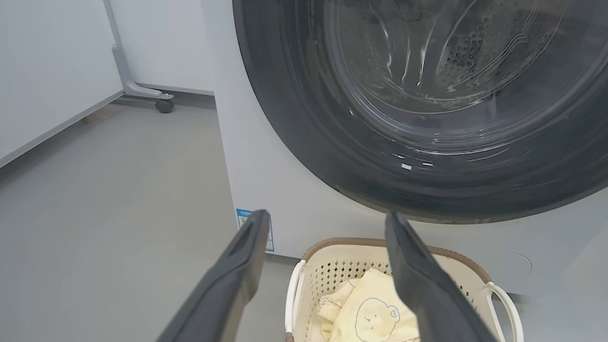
Say the depth of point 203,318. -> About 6.8 centimetres from the camera.
How far is point 40,236 from me, looking through this camera? -> Maybe 65.6 centimetres.
Straight-line distance, point 231,163 to the door at 302,115? -> Close to 15.7 centimetres.
